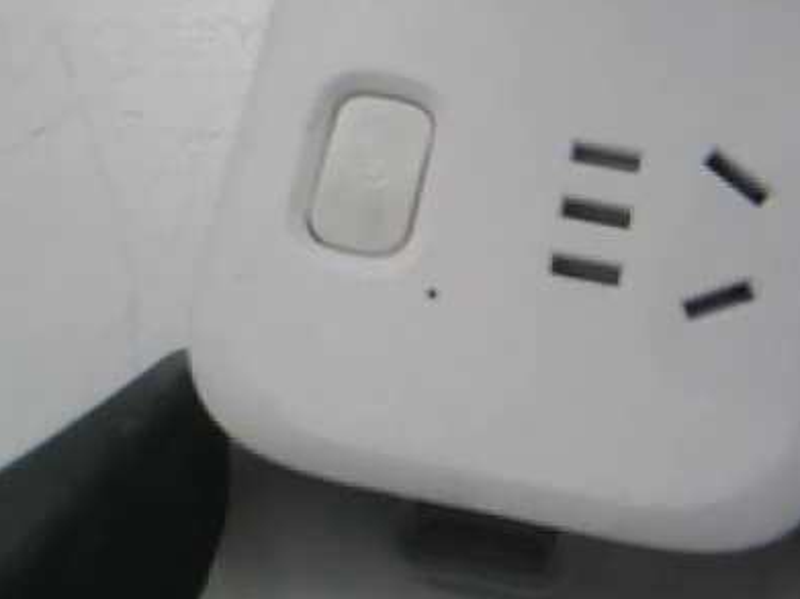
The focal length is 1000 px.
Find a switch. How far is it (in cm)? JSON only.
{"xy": [377, 154], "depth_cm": 9.7}
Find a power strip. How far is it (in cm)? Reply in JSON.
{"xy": [541, 250], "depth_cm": 9.3}
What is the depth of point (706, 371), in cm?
9.0
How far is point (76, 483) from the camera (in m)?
0.090
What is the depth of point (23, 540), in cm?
8.1
